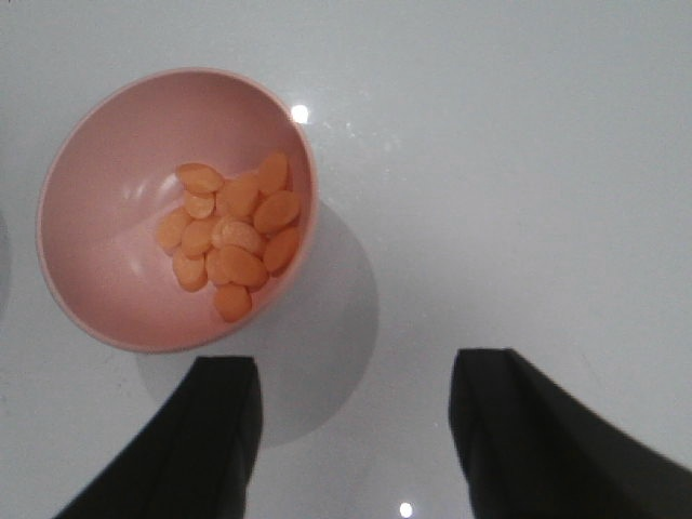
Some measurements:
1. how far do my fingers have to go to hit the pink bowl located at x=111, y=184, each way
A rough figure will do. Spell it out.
left by five inches, then up by zero inches, then forward by six inches
